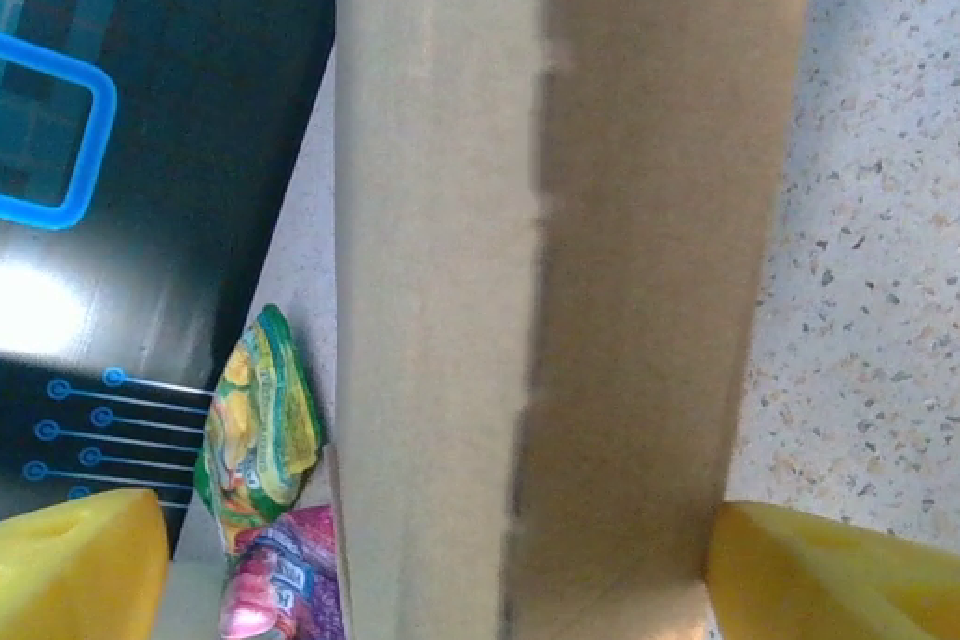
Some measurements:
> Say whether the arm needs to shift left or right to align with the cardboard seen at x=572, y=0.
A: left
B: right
B
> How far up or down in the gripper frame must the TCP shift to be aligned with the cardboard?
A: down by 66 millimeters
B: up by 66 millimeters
B
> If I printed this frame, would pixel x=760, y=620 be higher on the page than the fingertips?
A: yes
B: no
B
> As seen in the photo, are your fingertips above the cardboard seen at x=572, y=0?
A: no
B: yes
A
